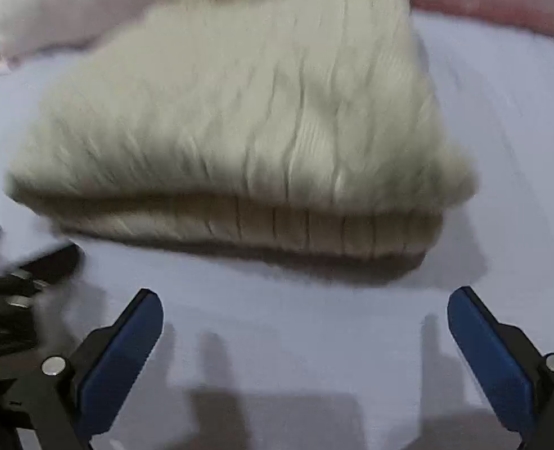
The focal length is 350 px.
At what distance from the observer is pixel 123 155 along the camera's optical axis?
12.5cm

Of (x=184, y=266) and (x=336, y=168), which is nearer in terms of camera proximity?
(x=336, y=168)

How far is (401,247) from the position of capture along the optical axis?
0.381 feet

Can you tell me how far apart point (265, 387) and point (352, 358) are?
3.4cm

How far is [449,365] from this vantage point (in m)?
0.111

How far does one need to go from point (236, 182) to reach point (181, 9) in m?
0.179

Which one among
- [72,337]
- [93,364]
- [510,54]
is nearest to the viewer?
[93,364]

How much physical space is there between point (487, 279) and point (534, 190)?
0.062 metres

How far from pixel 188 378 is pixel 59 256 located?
0.083 metres

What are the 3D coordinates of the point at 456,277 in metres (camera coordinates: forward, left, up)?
(0.129, -0.073, -0.023)

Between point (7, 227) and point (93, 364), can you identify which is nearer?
point (93, 364)

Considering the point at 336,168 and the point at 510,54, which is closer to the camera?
the point at 336,168

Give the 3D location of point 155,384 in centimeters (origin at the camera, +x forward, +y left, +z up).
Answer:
(12.7, 5.0, -6.6)

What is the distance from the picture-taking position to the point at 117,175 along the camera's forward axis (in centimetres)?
13.1

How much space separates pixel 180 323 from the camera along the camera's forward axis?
137 millimetres

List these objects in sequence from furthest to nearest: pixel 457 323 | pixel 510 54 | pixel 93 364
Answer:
1. pixel 510 54
2. pixel 457 323
3. pixel 93 364

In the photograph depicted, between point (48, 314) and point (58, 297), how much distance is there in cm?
1.2

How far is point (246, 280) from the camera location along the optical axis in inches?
5.53

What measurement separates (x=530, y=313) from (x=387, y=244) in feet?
0.250

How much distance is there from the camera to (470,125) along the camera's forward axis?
0.566 feet

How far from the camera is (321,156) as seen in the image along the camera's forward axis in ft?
0.337

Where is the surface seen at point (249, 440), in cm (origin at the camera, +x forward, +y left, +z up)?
(11.2, 1.2, -8.0)

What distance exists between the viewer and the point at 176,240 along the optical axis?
0.151 metres
